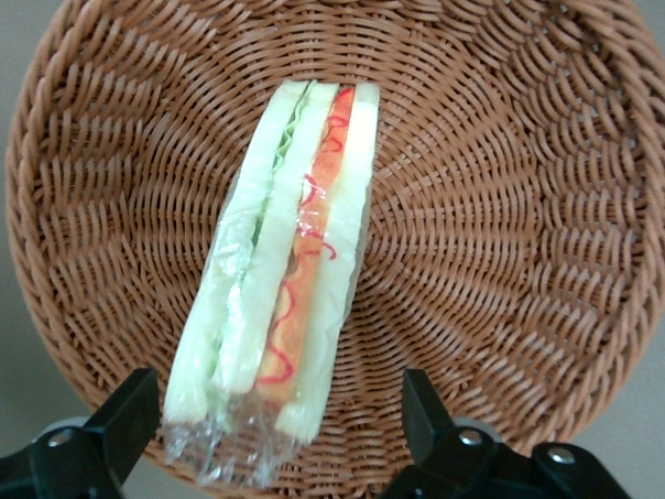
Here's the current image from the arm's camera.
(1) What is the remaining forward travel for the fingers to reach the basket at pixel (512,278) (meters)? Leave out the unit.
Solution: 0.068
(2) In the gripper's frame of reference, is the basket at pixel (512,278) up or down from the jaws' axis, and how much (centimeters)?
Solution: up: 2.1
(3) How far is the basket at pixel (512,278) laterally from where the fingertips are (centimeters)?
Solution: right: 11.8
